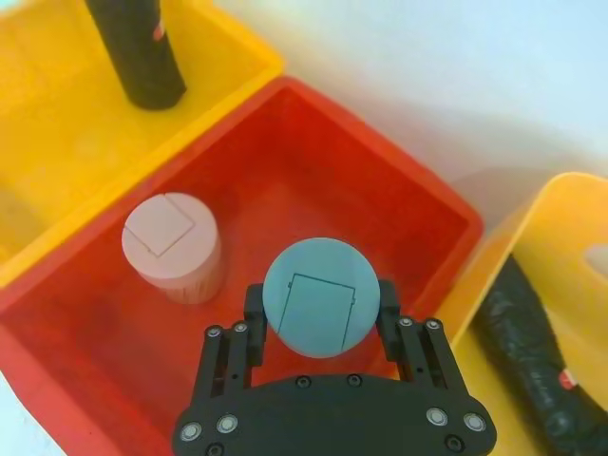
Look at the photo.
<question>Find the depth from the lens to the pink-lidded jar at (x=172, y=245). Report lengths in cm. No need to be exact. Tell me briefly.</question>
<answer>The depth of the pink-lidded jar at (x=172, y=245) is 20 centimetres.</answer>
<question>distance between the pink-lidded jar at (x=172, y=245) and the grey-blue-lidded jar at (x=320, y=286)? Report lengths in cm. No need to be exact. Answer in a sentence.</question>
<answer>As the crow flies, the pink-lidded jar at (x=172, y=245) to the grey-blue-lidded jar at (x=320, y=286) is 9 centimetres.</answer>
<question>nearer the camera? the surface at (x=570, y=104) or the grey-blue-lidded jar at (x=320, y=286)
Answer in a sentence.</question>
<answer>Comparing the surface at (x=570, y=104) with the grey-blue-lidded jar at (x=320, y=286), the nearer to the camera is the grey-blue-lidded jar at (x=320, y=286).</answer>
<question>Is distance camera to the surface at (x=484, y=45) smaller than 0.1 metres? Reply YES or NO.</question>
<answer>NO</answer>
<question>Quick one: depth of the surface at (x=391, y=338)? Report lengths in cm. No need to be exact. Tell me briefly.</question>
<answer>The surface at (x=391, y=338) is at a depth of 15 centimetres.</answer>
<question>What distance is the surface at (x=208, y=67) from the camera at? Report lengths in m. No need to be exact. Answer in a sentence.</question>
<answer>Measured from the camera, the surface at (x=208, y=67) is 0.32 metres away.</answer>
